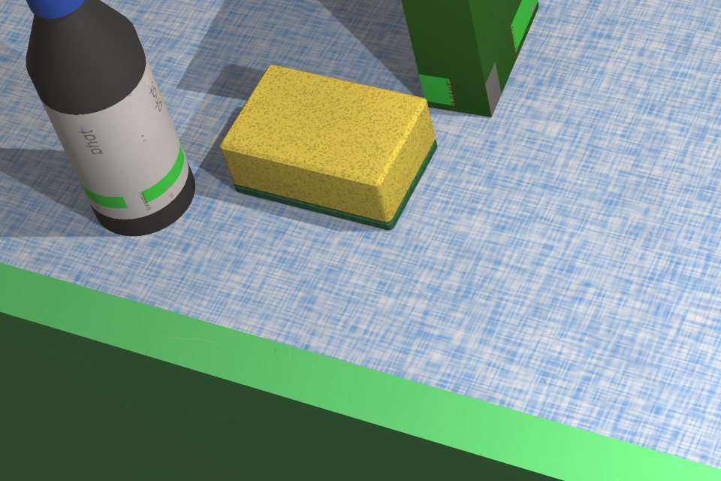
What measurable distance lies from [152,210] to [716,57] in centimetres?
31.6

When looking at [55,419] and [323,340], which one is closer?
[55,419]

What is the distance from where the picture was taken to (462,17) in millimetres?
971

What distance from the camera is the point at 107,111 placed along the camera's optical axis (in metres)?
0.948

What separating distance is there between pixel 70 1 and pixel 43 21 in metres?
0.021

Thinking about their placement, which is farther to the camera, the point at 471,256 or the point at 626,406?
the point at 471,256

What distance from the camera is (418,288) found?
0.966 m

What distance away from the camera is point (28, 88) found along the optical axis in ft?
3.643

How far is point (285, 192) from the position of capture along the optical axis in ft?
3.305

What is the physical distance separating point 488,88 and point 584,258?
115mm

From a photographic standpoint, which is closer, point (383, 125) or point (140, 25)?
point (383, 125)

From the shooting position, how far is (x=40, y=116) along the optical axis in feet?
3.589

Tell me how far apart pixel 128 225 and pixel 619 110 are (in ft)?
0.890

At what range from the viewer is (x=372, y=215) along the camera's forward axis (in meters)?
0.987

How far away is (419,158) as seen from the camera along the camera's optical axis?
1.002m

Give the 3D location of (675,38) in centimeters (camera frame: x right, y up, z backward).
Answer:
(17.3, 11.1, -103.9)

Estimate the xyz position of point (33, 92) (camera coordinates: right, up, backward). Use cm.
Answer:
(-19.2, 8.7, -110.8)
